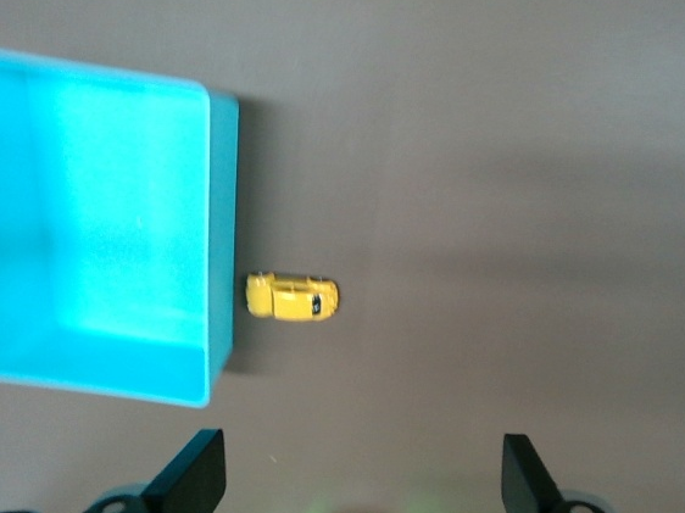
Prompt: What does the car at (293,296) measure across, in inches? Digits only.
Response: 2.0

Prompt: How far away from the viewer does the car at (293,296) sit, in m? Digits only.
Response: 0.531

